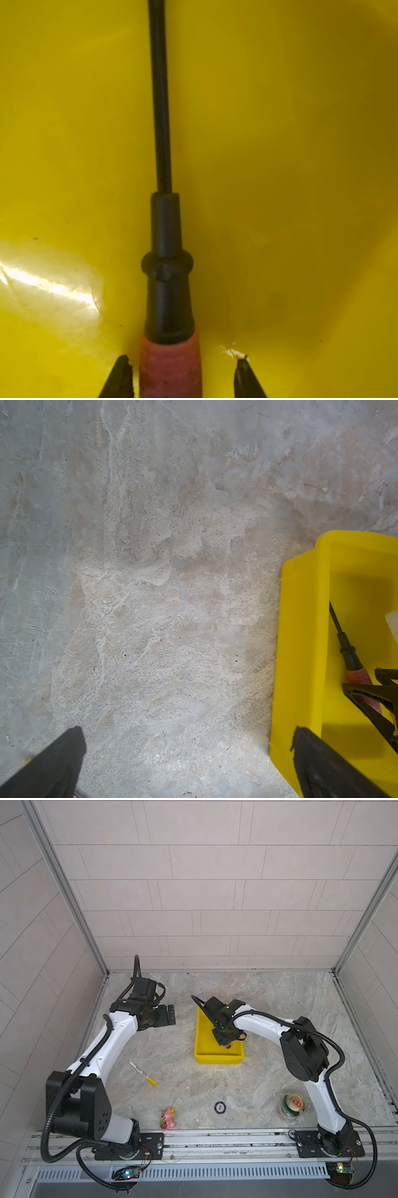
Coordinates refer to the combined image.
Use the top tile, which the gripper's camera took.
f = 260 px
Question: Measure the gap from the fingertips to the screwdriver located at x=170, y=380. Reply in plain English.
Answer: approx 1.6 cm

